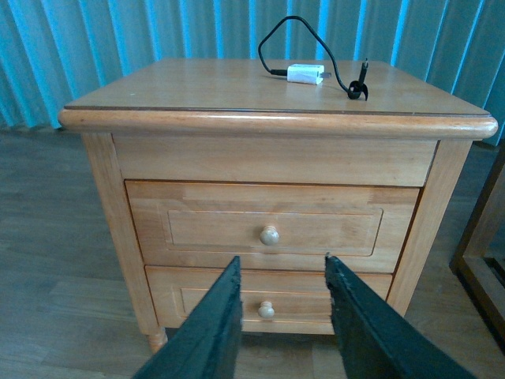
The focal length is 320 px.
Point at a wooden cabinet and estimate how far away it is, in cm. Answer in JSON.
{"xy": [276, 118], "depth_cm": 32.1}
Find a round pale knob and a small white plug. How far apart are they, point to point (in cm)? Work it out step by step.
Round pale knob: at (270, 234), depth ≈ 39.7 cm
Small white plug: at (305, 75), depth ≈ 43.6 cm
Offset across the image ≈ 22.2 cm
Depth offset = 43.6 − 39.7 = 3.9 cm
Total distance = √(offset across the image² + depth offset²) = √(22.2² + 3.9²) = 22.5 cm
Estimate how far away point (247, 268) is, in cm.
45.3
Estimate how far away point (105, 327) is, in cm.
65.6
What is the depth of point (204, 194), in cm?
38.6
